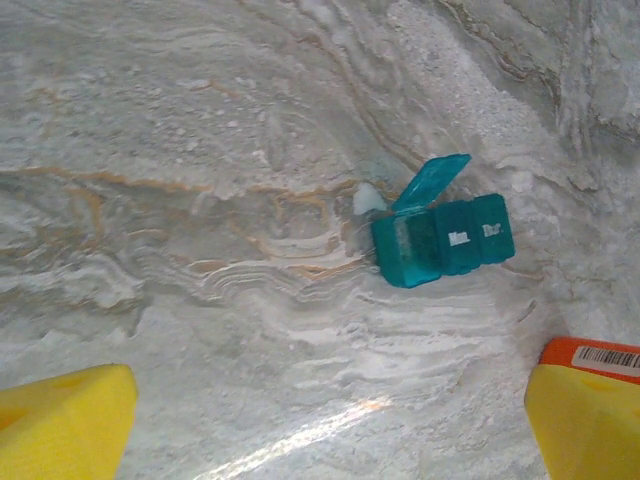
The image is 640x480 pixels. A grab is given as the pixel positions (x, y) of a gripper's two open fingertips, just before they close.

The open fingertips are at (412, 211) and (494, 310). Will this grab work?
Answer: No

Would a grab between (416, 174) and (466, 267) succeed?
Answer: No

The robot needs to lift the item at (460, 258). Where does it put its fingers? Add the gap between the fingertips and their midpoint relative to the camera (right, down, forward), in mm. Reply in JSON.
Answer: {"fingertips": [[366, 175], [464, 287]], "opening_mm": 89, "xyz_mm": [51, -3, 215]}

